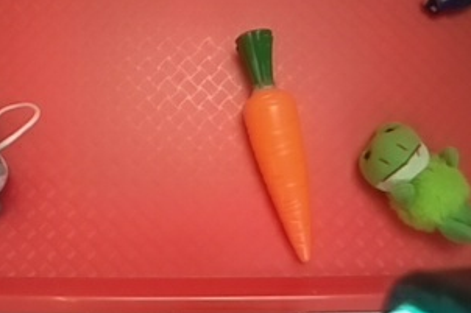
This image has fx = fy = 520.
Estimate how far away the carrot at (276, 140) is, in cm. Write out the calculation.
Actual size ≈ 13.2 cm
Edges: (249, 32), (306, 260)
Apparent size = √((306 − 249)² + (260 − 32)²) = 235 px
Depth = focal length × actual size ÷ apparent size = 520 × 13.2 ÷ 235 = 29.2 cm
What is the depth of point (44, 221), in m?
0.292
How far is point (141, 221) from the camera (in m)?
0.293
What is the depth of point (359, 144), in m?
0.296
